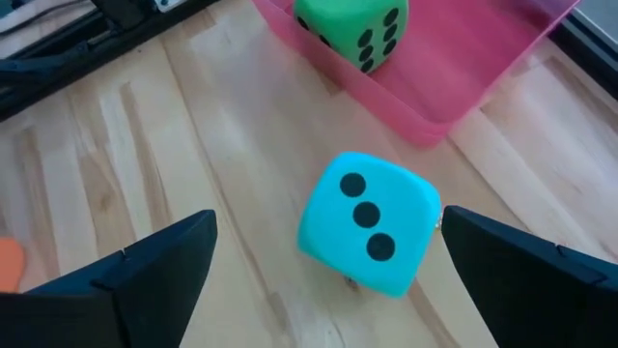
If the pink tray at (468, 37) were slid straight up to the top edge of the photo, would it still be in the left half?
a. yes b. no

b

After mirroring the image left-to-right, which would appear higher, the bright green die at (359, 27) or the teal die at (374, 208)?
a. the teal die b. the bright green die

b

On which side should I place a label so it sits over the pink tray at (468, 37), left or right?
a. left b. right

b

